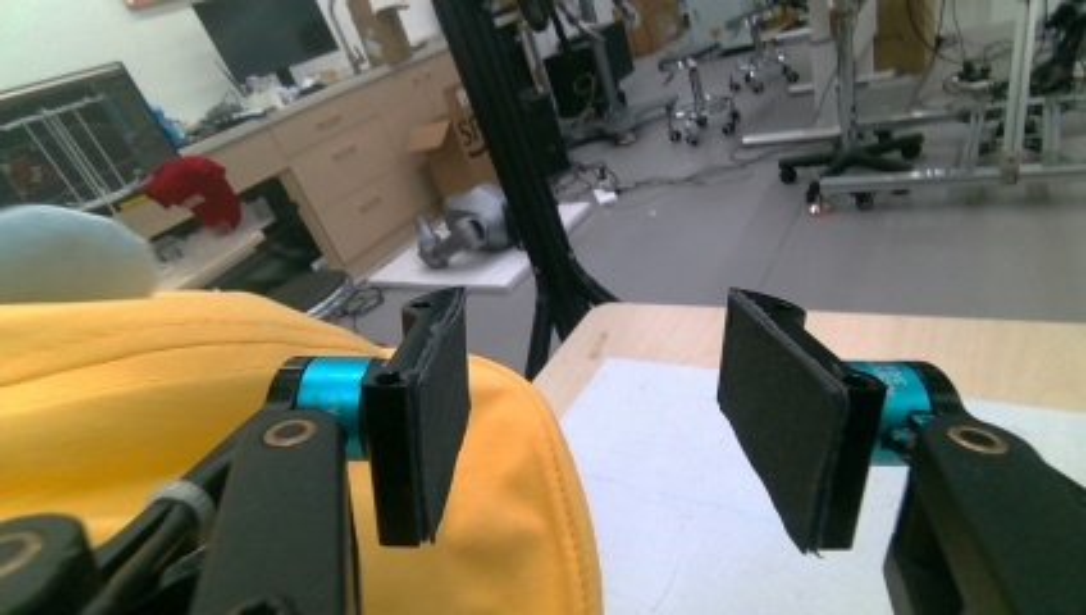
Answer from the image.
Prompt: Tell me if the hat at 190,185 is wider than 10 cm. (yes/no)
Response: yes

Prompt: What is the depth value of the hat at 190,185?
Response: about 129.2 cm

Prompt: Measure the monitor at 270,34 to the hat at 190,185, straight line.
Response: about 185.0 cm

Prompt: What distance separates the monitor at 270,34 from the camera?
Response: about 271.9 cm

